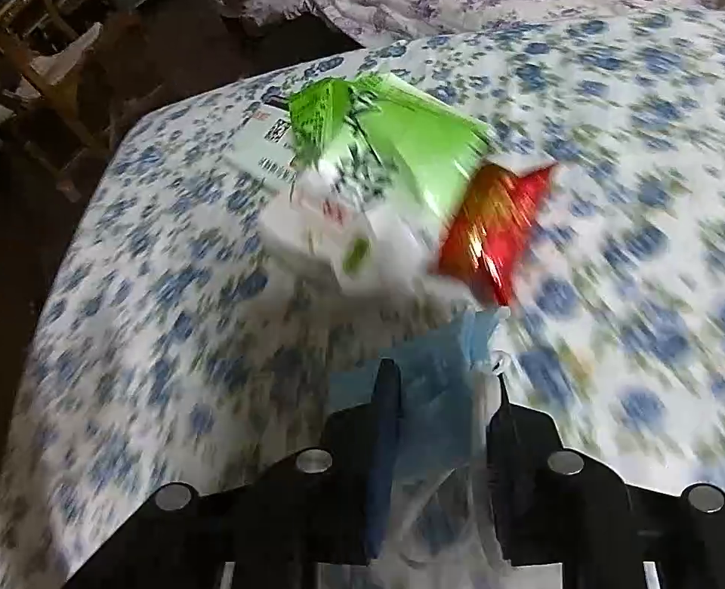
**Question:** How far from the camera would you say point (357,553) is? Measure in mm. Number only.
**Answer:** 68

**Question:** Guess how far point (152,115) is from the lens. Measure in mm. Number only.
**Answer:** 340

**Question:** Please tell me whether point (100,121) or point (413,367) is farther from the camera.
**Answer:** point (100,121)

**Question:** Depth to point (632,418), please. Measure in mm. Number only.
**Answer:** 121

